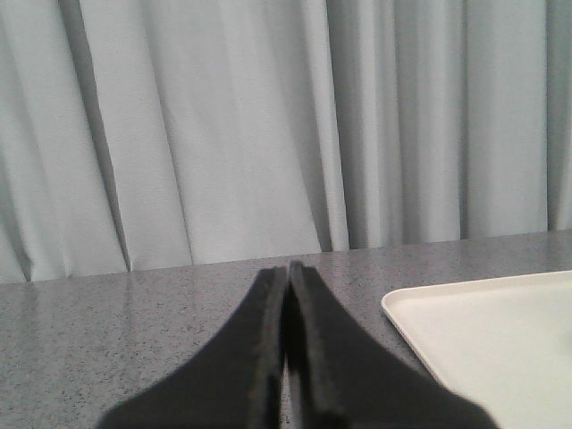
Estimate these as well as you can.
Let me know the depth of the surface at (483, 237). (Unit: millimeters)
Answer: 703
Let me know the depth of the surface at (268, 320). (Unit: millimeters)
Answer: 88
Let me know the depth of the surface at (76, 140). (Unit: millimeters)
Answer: 593
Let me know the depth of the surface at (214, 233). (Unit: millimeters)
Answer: 644
